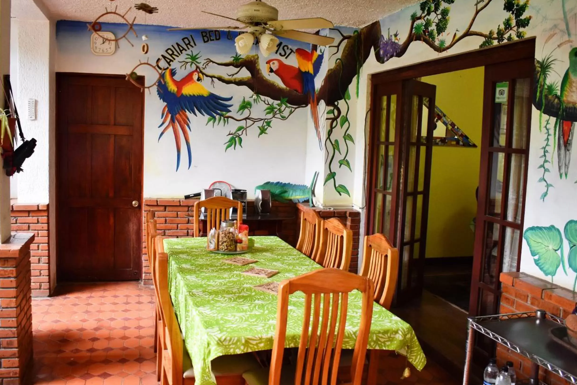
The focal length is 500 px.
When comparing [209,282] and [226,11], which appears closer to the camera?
[209,282]

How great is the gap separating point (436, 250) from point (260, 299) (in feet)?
13.3

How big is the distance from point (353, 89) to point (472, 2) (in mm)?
1686

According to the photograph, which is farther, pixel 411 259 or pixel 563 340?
pixel 411 259

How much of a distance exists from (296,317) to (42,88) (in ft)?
11.2

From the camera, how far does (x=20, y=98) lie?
14.4 ft

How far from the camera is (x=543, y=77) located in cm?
273

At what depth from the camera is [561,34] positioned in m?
2.61

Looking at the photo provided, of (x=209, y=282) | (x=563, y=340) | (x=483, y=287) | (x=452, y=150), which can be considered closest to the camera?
(x=563, y=340)

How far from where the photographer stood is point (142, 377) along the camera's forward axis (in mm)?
3081

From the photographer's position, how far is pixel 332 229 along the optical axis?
3.40 meters

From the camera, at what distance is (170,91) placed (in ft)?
15.7

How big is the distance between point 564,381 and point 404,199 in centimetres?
214

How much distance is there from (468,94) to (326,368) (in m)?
4.70

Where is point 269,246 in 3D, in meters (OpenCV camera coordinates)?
(-0.14, 0.40, 3.65)

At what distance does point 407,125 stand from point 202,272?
237 cm

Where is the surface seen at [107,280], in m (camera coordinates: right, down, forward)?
(-1.82, 0.89, 4.97)

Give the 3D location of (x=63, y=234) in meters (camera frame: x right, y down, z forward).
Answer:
(-2.20, 0.41, 4.85)

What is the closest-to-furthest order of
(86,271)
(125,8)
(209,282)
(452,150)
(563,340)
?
(563,340) → (209,282) → (125,8) → (86,271) → (452,150)

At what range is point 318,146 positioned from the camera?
4.97 meters

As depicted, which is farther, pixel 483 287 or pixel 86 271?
pixel 86 271

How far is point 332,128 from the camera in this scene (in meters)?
4.84

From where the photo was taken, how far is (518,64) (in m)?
3.01
